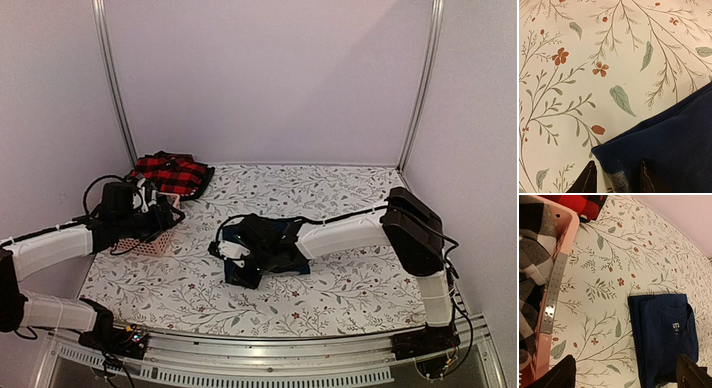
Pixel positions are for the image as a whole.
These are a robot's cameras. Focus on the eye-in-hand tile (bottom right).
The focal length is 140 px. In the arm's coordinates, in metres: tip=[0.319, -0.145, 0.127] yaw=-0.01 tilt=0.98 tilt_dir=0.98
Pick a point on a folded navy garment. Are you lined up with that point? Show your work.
Folded navy garment: at (663, 339)
Going straight down, the gripper lands at: (572, 348)
Gap right in the image ≈ 0.186 m
Gap up in the image ≈ 0.013 m
Image right, in the arm's axes = (cos(yaw), sin(yaw)) = (cos(-0.01), sin(-0.01)) = (1.000, -0.010)
Image up, in the arm's axes = (-sin(yaw), cos(yaw)) = (0.010, 1.000)
Move = gap right × image right + gap up × image up = 0.186 × (1.000, -0.010) + 0.013 × (0.010, 1.000) = (0.186, 0.011) m
New position = tip + move = (0.319, -0.145) + (0.186, 0.011) = (0.505, -0.134) m
Length of the move = √(0.186² + 0.011²) = 0.186 m
Lined up (within 0.02 m)? 0.186 ≥ 0.02, so no
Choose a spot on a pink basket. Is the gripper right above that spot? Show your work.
Pink basket: at (563, 240)
Going straight down, the gripper lands at: (572, 348)
Gap right in the image ≈ -0.050 m
Gap up in the image ≈ 0.114 m
Image right, in the arm's axes = (cos(yaw), sin(yaw)) = (cos(-0.01), sin(-0.01)) = (1.000, -0.010)
Image up, in the arm's axes = (-sin(yaw), cos(yaw)) = (0.010, 1.000)
Move = gap right × image right + gap up × image up = -0.050 × (1.000, -0.010) + 0.114 × (0.010, 1.000) = (-0.049, 0.115) m
New position = tip + move = (0.319, -0.145) + (-0.049, 0.115) = (0.270, -0.030) m
Length of the move = √((-0.049)² + 0.115²) = 0.125 m
Lined up (within 0.02 m)? 0.125 ≥ 0.02, so no
